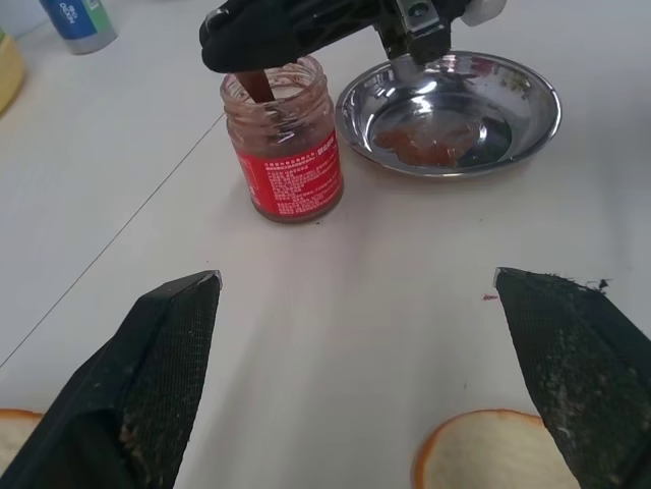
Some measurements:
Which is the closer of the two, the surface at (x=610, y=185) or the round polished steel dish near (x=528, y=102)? surface at (x=610, y=185)
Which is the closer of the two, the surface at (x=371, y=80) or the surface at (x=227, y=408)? surface at (x=227, y=408)
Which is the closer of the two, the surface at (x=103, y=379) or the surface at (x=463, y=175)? surface at (x=103, y=379)
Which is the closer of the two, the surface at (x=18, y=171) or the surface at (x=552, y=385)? surface at (x=552, y=385)
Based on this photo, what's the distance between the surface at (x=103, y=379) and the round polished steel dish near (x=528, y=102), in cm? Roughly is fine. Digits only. 29
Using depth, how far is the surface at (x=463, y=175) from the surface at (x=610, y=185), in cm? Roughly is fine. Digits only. 9
